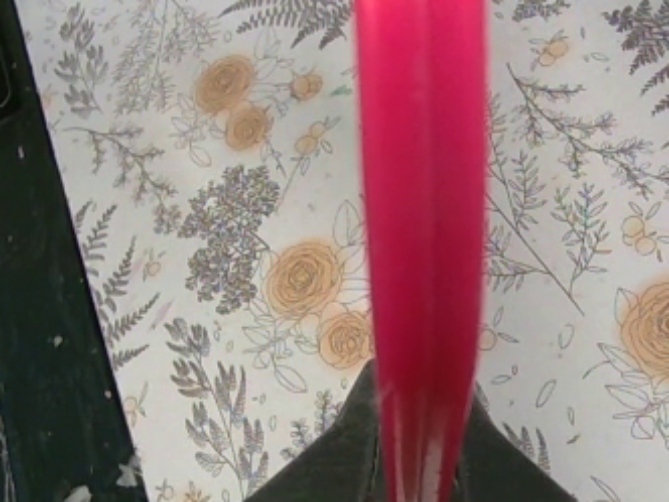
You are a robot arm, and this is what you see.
Question: Checking: how far is the spot at x=458, y=121 from my camera right now? No need to be exact. Reply in plain English.
Answer: The spot at x=458, y=121 has a depth from the camera of 6 cm.

Question: I need to know: is the spot at x=204, y=126 over 26 cm from the camera? Answer yes or no.
Answer: yes

Question: Estimate the camera's range to the spot at x=260, y=103. No need to be exact. Reply in plain English.
Answer: The depth of the spot at x=260, y=103 is 44 cm.

